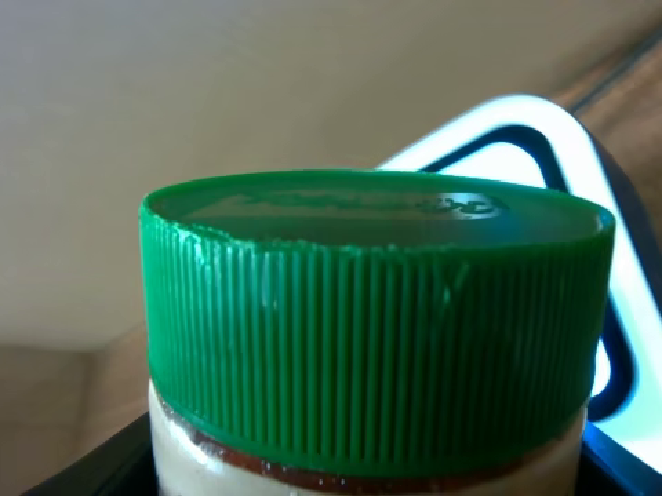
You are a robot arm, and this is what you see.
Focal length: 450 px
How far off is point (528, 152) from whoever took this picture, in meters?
About 0.123 m.
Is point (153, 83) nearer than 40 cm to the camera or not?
Yes
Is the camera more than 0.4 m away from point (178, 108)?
No
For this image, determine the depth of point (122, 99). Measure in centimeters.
Approximately 21.3 cm.
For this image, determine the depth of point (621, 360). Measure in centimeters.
Somewhere near 10.8 cm.
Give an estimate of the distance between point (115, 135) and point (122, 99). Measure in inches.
Around 1.2 in.
